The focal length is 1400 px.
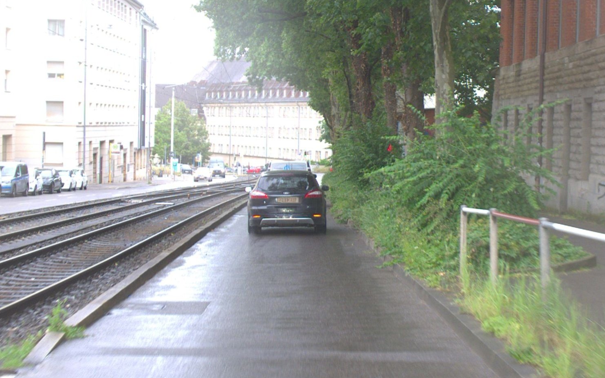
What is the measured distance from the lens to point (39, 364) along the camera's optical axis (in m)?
11.0

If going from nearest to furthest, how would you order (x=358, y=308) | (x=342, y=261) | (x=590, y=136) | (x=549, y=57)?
1. (x=358, y=308)
2. (x=342, y=261)
3. (x=590, y=136)
4. (x=549, y=57)

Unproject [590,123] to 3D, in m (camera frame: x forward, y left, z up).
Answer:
(34.34, -7.10, 1.62)

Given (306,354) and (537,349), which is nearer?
(537,349)

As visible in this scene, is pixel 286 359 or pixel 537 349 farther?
pixel 286 359

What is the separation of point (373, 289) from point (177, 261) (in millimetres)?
5278

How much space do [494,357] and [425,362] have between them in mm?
541

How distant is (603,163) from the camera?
32.3 m

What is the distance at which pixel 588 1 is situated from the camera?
120 feet

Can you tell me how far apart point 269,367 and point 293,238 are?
1748 centimetres

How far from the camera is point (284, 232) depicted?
31.2 m

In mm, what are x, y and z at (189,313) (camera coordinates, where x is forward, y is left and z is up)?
(14631, 1186, -1294)

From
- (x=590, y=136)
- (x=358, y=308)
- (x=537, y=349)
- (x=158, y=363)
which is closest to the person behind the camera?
(x=537, y=349)

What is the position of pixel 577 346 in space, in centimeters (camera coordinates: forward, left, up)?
(882, -174, -99)

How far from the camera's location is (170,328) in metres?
13.1

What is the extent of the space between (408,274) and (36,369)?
377 inches

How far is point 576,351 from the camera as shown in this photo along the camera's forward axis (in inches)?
343

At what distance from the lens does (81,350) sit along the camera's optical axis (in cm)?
1176

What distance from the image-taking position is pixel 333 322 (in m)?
13.8

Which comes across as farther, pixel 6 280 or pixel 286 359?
pixel 6 280

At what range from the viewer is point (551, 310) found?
36.9 feet

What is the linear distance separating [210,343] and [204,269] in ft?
28.0

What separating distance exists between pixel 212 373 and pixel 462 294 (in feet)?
17.1
